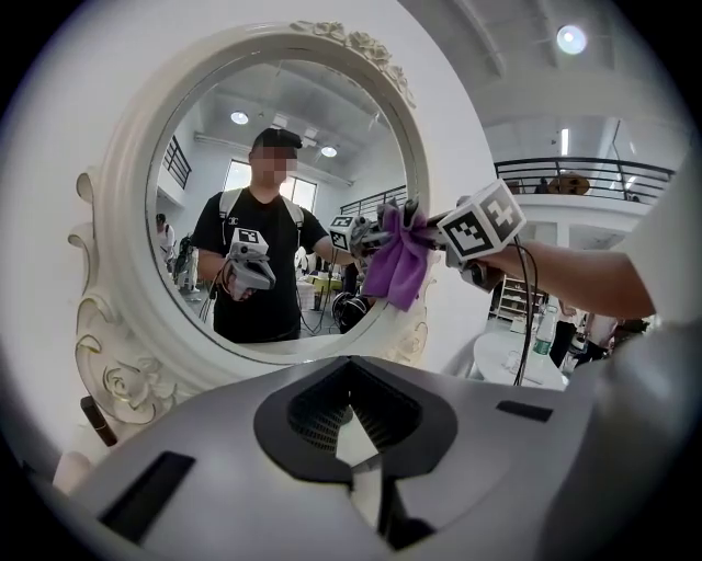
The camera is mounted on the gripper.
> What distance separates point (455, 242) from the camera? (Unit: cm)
Approximately 19.5 cm
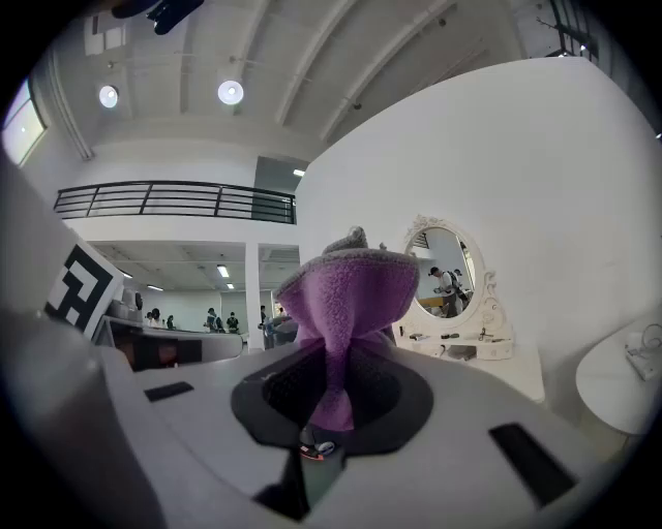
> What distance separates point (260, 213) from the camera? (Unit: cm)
Approximately 277.9 cm
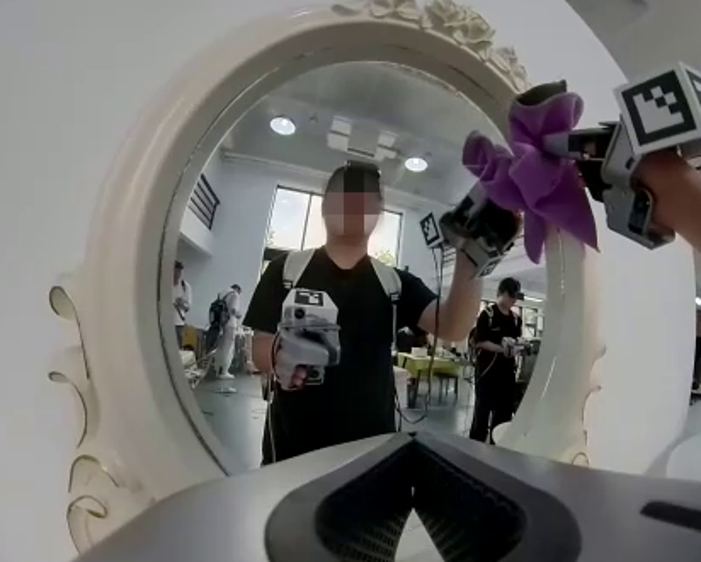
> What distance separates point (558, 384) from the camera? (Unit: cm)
Approximately 23.9 cm
